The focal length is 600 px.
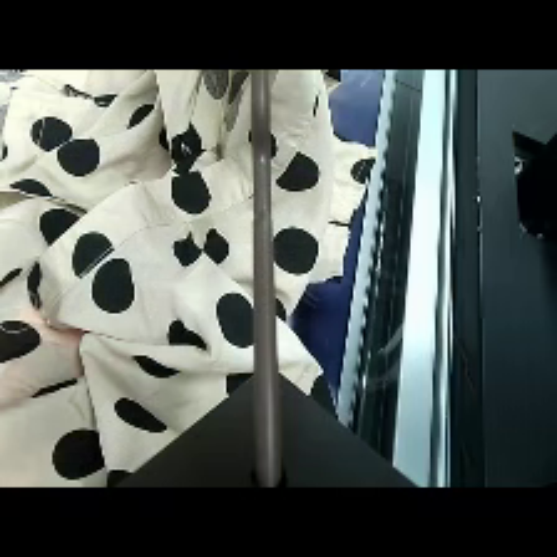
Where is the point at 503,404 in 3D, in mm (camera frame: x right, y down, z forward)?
(159, 75, 391)

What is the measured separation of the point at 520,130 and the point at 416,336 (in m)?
0.276

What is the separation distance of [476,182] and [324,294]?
7.66 inches

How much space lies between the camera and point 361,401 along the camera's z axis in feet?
1.296

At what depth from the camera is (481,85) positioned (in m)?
0.612

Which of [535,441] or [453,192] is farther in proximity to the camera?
[453,192]

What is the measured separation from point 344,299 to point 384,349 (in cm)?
4.6

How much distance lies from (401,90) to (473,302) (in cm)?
28.0

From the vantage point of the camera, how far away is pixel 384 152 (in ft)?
1.820

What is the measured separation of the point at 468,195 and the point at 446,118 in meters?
0.123

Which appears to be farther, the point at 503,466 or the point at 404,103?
the point at 404,103

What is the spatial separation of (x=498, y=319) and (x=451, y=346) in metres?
0.039

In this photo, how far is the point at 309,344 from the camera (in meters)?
0.407

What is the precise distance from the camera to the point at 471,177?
20.95 inches

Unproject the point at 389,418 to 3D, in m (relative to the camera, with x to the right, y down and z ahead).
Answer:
(0.085, 0.086, 0.394)

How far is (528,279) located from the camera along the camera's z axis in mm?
467

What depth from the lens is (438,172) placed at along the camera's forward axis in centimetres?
56.3

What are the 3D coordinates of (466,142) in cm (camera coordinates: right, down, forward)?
(19.4, -13.8, 56.3)

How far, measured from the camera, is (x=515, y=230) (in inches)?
19.59

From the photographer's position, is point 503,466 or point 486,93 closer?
point 503,466

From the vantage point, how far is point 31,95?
1.390 ft
